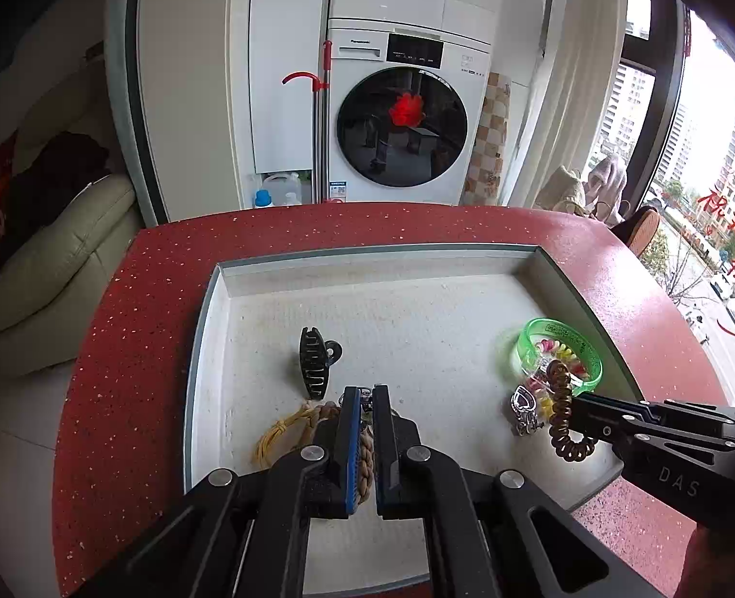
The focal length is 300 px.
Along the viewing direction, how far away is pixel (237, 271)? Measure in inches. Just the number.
8.3
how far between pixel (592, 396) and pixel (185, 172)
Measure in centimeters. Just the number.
96.0
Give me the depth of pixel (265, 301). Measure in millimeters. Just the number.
225
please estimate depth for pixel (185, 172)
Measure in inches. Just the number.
27.1
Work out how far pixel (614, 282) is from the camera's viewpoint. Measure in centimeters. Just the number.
30.1
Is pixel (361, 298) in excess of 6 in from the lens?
Yes.
